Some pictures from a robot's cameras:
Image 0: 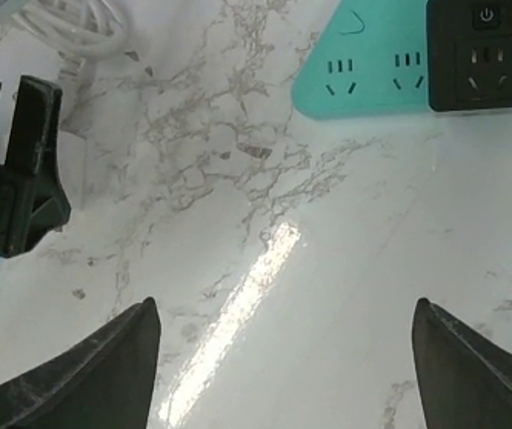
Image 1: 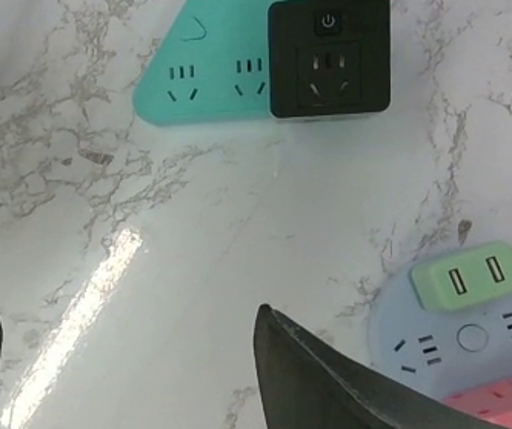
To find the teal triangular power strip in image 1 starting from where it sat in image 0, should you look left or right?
Left

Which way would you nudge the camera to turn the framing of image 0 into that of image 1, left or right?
Right

